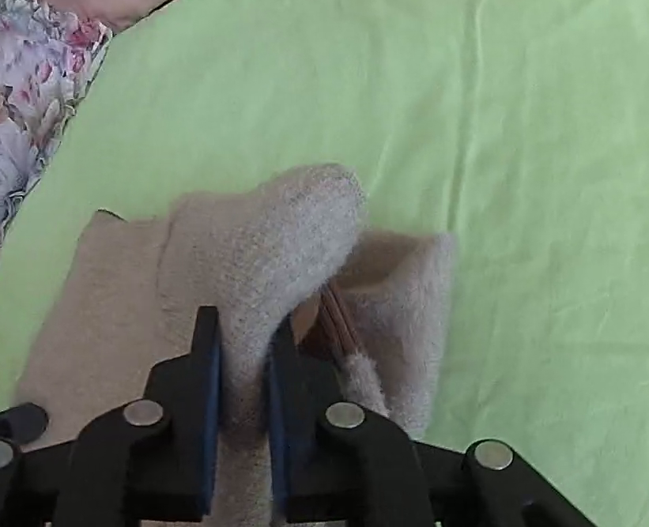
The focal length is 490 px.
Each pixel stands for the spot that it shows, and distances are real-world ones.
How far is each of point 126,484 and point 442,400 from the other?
0.139 meters

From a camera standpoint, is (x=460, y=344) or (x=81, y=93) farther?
(x=81, y=93)

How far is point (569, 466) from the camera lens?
0.479 ft

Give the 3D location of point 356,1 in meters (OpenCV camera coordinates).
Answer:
(0.028, -0.178, 0.301)

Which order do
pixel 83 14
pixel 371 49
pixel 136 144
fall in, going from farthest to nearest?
pixel 83 14
pixel 136 144
pixel 371 49

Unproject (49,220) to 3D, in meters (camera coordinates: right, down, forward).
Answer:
(-0.281, -0.039, 0.442)

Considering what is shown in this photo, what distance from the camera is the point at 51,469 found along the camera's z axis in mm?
69

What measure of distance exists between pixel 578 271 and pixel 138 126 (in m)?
0.368

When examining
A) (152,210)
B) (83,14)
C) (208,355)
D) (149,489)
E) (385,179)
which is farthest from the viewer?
(83,14)

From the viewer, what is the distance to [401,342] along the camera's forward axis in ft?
0.558

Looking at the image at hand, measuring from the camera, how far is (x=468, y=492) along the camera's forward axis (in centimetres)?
7.4

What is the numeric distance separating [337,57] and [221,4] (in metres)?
0.184

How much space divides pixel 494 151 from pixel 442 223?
43mm

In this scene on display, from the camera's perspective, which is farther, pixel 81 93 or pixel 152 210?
pixel 81 93

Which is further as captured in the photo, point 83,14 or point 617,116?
point 83,14

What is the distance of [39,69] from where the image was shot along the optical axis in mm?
507

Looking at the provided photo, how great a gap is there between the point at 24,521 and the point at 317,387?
6.1 centimetres

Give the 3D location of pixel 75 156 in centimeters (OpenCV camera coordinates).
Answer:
(-26.5, -11.0, 46.1)

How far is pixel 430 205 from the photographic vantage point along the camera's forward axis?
22.1 cm

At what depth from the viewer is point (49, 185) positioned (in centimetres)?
48.3

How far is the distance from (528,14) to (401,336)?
0.186 metres

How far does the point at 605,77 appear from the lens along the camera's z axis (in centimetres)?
19.3

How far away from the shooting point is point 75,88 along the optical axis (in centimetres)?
54.0
